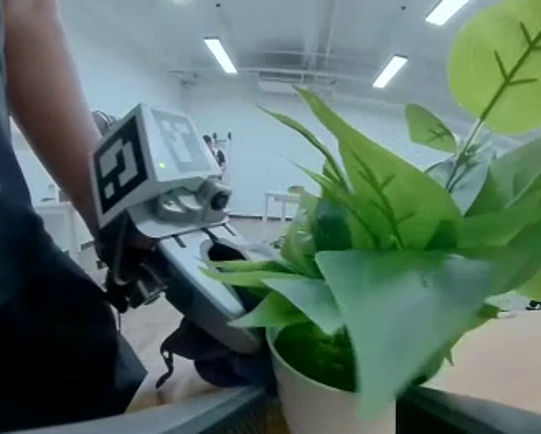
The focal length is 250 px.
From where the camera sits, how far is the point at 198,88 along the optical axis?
5588 millimetres

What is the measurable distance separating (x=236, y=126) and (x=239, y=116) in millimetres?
228

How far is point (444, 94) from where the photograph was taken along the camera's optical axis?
4344 mm

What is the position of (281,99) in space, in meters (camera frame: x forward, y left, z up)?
(5.368, -0.168, 2.551)

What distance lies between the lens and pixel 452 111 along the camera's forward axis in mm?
4364

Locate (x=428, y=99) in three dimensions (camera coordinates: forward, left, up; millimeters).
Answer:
(4453, -3123, 2605)

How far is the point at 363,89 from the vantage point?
468.6 cm

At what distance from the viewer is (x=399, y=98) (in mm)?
4583

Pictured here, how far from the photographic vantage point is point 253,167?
5622 millimetres

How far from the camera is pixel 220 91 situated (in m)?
5.533

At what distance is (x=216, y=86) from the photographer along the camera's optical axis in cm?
552.5

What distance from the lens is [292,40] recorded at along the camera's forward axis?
4.051 meters

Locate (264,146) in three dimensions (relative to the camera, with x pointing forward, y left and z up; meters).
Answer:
(5.541, 0.147, 1.551)
